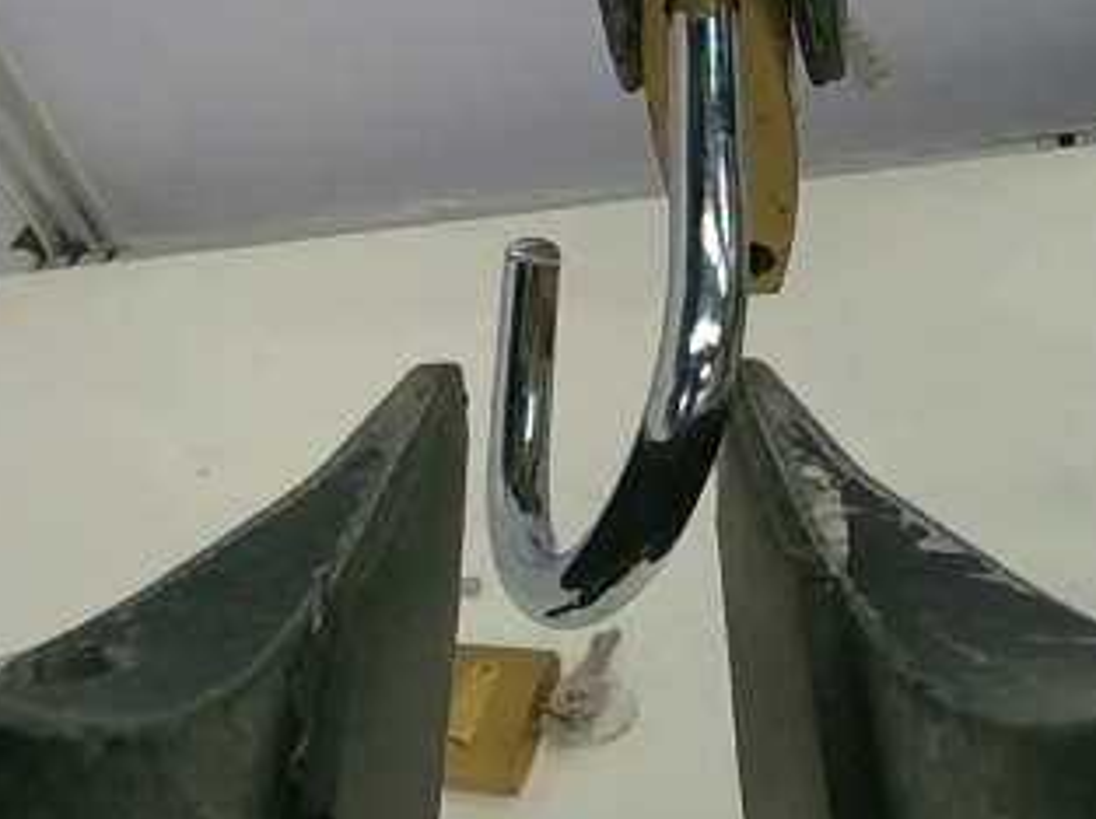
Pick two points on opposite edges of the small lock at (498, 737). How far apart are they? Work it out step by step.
Actual size ≈ 5.4 cm
Edges: (491, 797), (510, 647)
Size in pixels = √((510 - 491)² + (797 - 647)²) = 151 px
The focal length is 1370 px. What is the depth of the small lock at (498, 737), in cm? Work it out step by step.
Distance from the camera = focal length × actual size / size in pixels = 1370 × 5.4 / 151 = 49.0 cm
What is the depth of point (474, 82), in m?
0.816
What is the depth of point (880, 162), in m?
0.783
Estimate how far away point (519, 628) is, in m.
0.550
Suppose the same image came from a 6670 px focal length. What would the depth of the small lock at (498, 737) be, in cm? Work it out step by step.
Distance from the camera = focal length × actual size / size in pixels = 6670 × 5.4 / 151 = 238.5 cm
